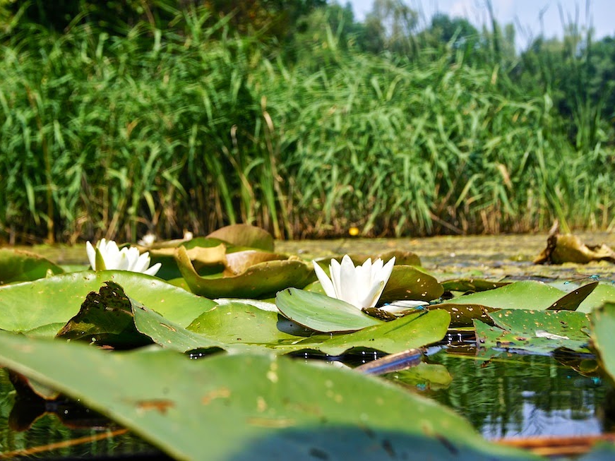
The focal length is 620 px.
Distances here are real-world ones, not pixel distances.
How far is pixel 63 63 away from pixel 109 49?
1.41ft

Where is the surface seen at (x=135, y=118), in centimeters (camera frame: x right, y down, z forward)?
(-97, -63, 346)

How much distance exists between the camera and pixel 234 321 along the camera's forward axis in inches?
33.6

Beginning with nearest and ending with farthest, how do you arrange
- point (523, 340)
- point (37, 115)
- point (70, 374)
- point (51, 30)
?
point (70, 374) → point (523, 340) → point (37, 115) → point (51, 30)

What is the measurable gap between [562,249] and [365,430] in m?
1.62

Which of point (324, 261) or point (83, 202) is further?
point (83, 202)

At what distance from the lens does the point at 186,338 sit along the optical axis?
2.33 ft

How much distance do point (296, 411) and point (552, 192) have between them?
11.0 ft

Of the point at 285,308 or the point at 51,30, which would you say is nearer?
the point at 285,308

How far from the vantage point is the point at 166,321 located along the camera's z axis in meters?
0.72

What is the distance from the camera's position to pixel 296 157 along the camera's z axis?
3507 millimetres

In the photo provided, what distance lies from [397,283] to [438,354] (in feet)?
0.80

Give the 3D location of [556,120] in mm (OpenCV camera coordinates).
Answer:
(1508, -667, 3770)

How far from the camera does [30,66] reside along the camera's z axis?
3.51 m

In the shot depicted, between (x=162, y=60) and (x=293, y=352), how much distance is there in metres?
3.23

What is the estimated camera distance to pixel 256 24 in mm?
9653

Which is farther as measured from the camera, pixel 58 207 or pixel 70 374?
pixel 58 207

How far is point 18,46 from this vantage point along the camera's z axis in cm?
375

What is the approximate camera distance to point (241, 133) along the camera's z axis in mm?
3518

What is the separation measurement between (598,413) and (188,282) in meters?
0.70

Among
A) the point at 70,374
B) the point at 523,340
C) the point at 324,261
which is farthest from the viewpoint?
the point at 324,261

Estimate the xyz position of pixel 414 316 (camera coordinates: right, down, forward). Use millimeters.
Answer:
(130, 104, 751)

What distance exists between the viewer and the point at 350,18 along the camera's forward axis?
1857cm
